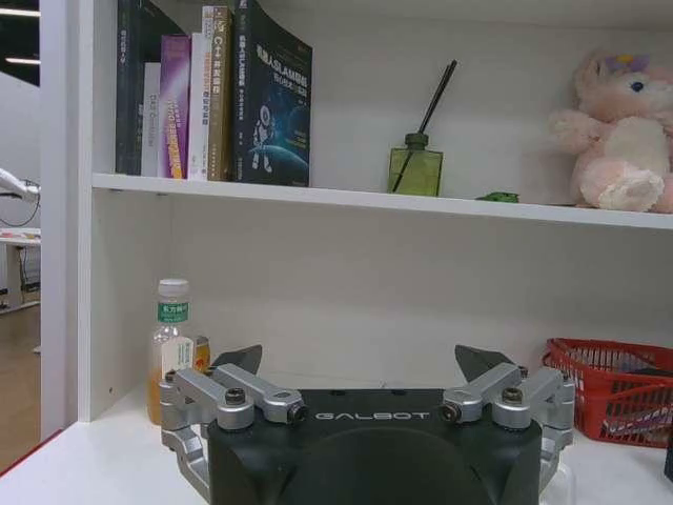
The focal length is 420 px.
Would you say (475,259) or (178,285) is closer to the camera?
(178,285)

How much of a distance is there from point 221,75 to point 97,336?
1.295ft

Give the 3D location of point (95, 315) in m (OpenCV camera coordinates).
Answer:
(-0.330, 0.076, 0.561)

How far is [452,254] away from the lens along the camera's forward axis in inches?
29.82

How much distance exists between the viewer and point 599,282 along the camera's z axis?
2.469 ft

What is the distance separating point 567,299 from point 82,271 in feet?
2.596

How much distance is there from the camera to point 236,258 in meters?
0.776

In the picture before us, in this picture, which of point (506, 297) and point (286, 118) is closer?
point (286, 118)

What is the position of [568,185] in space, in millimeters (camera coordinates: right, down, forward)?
(412, -131, 736)

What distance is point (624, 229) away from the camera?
2.436 ft

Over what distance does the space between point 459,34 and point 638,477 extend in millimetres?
720

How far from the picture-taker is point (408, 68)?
2.376 ft

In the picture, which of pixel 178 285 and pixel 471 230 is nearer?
pixel 178 285

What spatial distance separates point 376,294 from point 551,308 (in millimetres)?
323

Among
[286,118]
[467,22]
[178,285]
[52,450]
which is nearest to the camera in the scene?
[52,450]

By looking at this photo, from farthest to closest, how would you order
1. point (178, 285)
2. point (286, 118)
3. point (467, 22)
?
point (467, 22) > point (286, 118) > point (178, 285)

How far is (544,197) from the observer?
0.740 m

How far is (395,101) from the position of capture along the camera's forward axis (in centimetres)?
73.2

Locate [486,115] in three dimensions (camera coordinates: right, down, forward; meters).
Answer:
(0.263, -0.254, 0.730)

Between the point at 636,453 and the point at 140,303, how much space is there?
790 mm

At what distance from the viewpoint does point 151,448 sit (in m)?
0.520

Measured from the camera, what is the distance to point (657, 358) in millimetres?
745

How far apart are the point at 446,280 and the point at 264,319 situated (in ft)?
1.140
